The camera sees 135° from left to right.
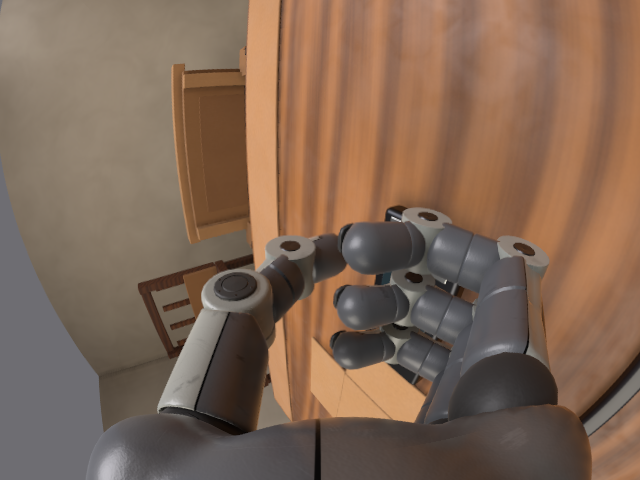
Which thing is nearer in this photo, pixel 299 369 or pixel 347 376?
pixel 347 376

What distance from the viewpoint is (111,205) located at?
184.8 centimetres

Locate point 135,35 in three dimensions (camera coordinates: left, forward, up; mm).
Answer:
(1472, 1366, 1632)

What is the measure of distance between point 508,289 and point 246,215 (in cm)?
202.9

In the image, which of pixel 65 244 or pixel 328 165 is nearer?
pixel 328 165

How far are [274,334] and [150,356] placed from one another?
3477 mm

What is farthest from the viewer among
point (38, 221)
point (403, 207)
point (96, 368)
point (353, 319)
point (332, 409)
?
point (96, 368)

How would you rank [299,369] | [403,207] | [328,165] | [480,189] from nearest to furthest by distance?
1. [480,189]
2. [403,207]
3. [328,165]
4. [299,369]

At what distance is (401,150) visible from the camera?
20.5 centimetres

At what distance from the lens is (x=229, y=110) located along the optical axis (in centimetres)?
158.0

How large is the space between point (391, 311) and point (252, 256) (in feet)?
7.129

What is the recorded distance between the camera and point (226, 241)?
8.831ft

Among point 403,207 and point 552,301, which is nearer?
point 552,301

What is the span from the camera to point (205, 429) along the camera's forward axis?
3.9 centimetres

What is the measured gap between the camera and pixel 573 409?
0.354ft

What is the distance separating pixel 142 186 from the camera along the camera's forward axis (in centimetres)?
196.9

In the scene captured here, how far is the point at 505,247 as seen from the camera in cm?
8.1

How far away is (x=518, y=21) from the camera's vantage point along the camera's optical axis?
3.69 inches

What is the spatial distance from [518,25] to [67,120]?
101.62 inches

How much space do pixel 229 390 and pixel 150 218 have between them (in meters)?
2.560

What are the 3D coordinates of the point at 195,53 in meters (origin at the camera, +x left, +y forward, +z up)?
(1.049, 1.741, 1.571)

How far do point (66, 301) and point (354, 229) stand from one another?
308.6 centimetres

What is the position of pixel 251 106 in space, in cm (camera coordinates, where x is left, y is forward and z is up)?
(11.5, 40.7, 22.3)
